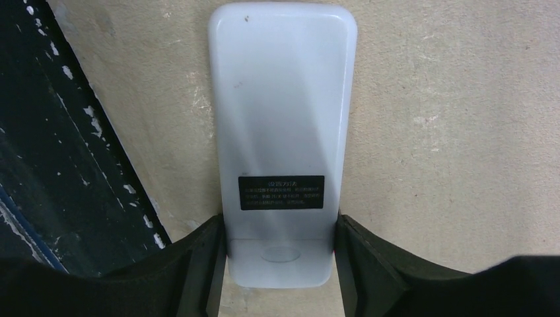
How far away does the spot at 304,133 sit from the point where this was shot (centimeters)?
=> 11.3 cm
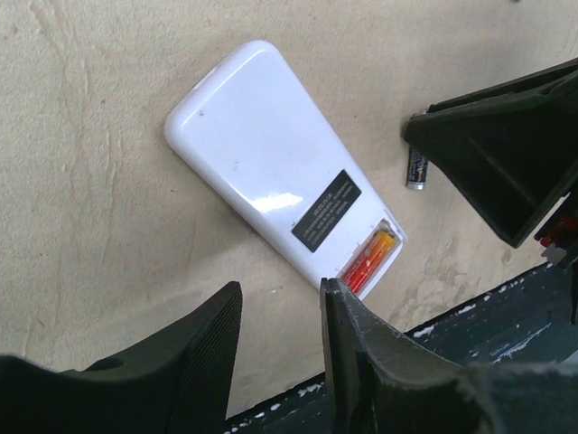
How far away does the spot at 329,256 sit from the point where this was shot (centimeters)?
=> 18.1 cm
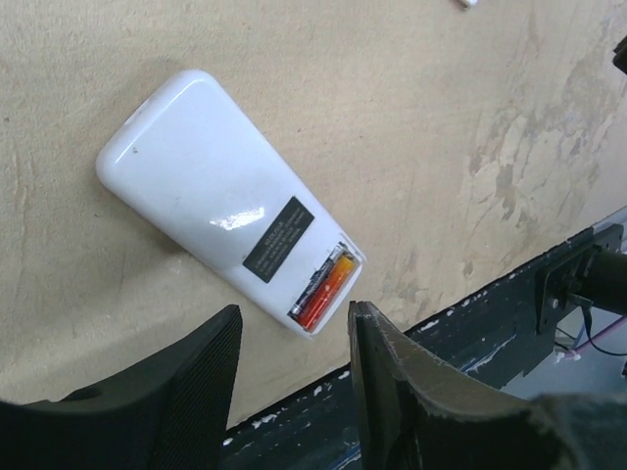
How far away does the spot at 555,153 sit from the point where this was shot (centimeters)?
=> 36.9 cm
